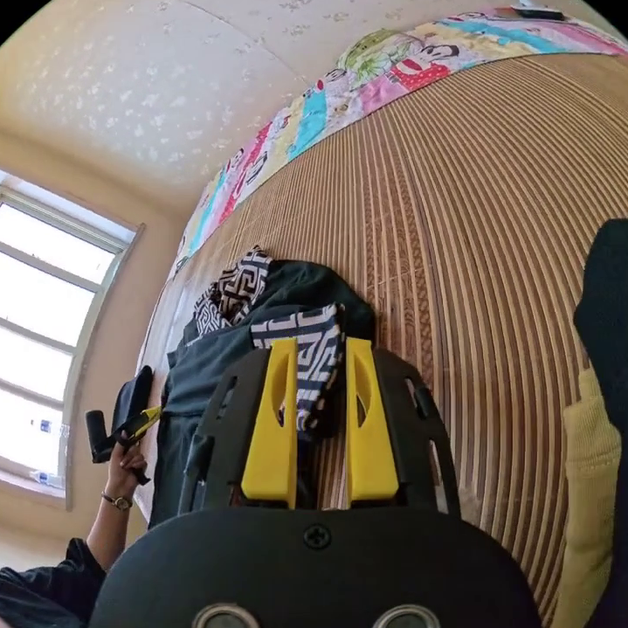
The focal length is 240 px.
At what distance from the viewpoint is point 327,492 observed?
0.185 metres

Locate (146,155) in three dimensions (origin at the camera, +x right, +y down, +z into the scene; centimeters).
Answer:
(-114.5, -113.4, 129.0)

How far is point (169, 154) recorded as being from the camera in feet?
4.308

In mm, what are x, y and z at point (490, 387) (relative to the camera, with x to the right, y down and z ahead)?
(125, 48, 141)

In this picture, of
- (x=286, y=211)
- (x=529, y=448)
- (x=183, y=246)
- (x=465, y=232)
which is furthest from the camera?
(x=183, y=246)

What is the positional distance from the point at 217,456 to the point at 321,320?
0.603 feet

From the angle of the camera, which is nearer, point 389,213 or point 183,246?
point 389,213

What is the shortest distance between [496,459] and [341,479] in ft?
0.429

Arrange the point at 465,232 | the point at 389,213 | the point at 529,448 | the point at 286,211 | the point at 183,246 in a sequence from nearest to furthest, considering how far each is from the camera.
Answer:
the point at 529,448 → the point at 465,232 → the point at 389,213 → the point at 286,211 → the point at 183,246

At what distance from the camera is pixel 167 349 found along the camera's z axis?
0.714 m

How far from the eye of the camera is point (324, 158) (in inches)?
18.22

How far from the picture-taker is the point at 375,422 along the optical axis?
0.241ft

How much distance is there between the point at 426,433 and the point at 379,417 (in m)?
0.017

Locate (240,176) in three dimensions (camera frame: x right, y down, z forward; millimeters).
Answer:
(-309, -588, 943)

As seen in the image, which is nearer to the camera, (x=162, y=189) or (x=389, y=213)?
(x=389, y=213)

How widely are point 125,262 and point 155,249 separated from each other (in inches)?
9.65

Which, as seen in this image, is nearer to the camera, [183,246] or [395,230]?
[395,230]

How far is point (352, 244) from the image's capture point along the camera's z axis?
0.990 feet

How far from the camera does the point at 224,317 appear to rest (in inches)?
16.10

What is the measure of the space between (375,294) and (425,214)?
4.21 inches

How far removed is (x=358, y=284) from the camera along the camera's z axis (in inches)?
10.52

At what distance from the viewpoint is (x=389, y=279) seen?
24.0 centimetres

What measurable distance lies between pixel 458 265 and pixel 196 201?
2007mm
